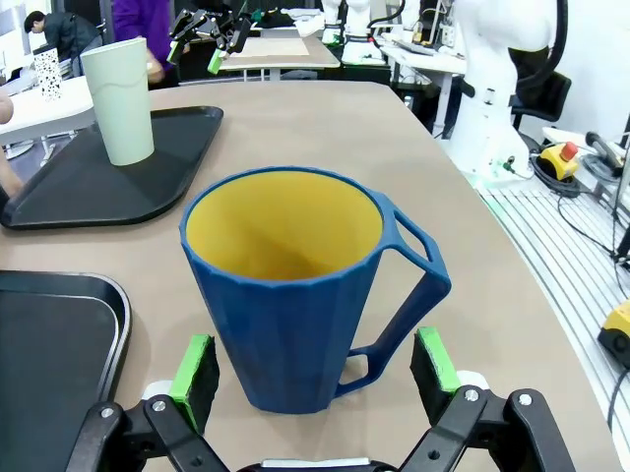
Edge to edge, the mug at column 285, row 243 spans 0.093 m.
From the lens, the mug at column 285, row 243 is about 0.180 m away.
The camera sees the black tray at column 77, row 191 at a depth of 0.369 m.
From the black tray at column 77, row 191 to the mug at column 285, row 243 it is 0.342 m.
